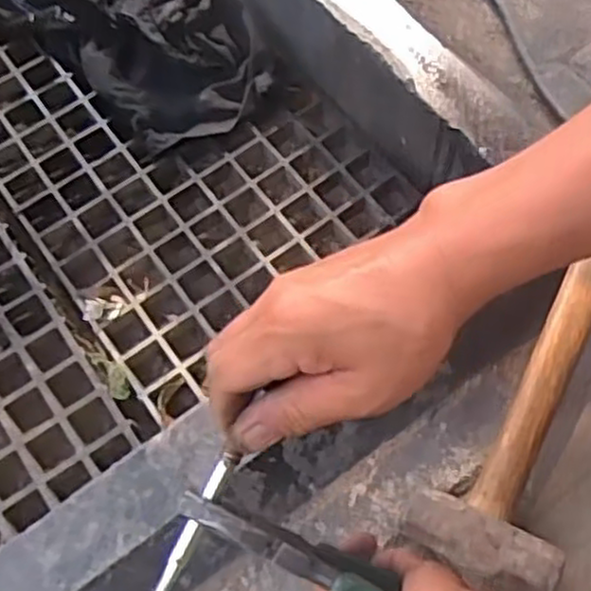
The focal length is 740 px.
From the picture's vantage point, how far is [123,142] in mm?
766

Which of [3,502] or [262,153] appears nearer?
[3,502]

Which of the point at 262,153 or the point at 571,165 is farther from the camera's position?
the point at 262,153

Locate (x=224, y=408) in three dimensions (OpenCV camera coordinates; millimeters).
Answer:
(-35, 57, 379)

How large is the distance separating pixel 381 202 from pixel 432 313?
40.5 cm

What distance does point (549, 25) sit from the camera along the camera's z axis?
724mm

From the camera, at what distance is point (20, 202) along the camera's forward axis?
29.99 inches

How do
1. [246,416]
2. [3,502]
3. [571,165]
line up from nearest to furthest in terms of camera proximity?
[571,165] → [246,416] → [3,502]

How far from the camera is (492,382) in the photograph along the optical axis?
58.3 cm

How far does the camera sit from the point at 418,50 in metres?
0.649

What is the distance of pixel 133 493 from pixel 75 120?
1.472ft

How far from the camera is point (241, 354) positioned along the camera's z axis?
35.9 centimetres

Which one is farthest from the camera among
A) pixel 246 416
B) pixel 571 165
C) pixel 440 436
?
pixel 440 436

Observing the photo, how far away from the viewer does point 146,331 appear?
2.259ft

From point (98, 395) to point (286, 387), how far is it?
33.2 centimetres

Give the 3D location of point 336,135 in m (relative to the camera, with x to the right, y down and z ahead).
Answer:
(0.043, -0.165, 0.769)

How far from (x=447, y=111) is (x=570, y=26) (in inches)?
8.23

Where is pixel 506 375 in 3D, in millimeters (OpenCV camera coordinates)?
(167, 63, 584)

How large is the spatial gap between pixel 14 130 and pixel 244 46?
0.255m

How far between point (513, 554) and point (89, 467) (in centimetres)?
34.8

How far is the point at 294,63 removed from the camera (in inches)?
32.16

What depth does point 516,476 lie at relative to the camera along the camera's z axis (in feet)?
1.674

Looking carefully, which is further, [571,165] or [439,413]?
[439,413]
